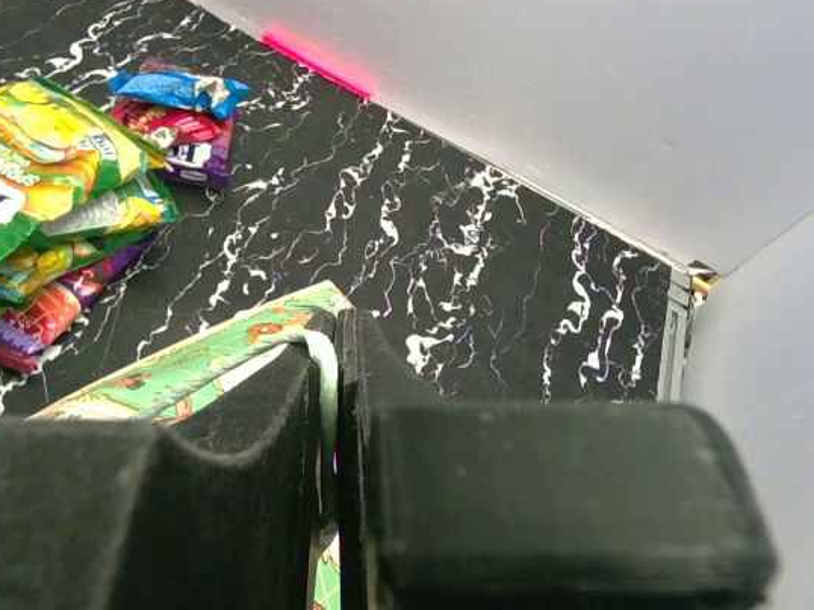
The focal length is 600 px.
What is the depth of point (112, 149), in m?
0.44
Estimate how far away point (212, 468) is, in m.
0.04
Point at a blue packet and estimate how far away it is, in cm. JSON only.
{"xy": [176, 88], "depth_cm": 54.4}
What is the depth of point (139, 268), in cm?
50.4
